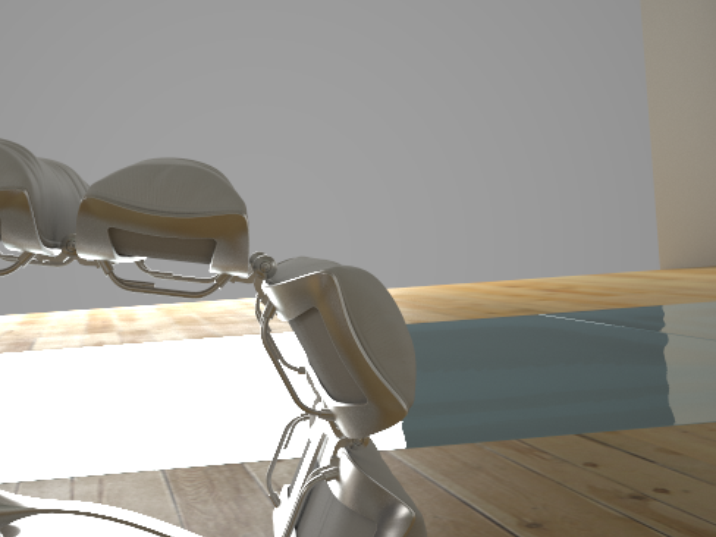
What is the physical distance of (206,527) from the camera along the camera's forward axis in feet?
4.90

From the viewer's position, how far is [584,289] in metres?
5.88

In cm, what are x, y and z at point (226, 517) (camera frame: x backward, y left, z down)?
(-154, 16, 29)

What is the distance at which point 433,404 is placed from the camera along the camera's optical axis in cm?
242

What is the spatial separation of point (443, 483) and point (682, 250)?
6.04 meters

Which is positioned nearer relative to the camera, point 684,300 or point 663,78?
point 684,300

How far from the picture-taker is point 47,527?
1.23 meters

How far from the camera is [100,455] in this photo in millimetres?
2032

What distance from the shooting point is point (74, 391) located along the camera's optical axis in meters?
2.96

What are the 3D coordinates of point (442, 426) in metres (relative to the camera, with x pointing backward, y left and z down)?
(-2.15, -0.14, 0.25)

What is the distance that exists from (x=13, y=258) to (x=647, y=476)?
0.83 metres

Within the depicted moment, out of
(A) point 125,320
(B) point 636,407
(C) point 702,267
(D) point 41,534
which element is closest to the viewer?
(D) point 41,534

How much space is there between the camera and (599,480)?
1651mm

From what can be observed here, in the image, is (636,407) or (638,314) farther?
(638,314)

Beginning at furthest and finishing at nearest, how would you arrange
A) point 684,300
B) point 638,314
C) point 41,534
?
1. point 684,300
2. point 638,314
3. point 41,534

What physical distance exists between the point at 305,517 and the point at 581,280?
18.5ft

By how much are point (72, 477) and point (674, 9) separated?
625 cm

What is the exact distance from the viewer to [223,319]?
530 centimetres

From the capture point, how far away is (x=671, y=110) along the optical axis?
7435 mm

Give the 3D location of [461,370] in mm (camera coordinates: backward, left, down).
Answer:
(-2944, -228, 226)

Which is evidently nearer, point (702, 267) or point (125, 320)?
point (125, 320)

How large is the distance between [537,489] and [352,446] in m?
0.59

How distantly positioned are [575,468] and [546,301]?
11.5 feet
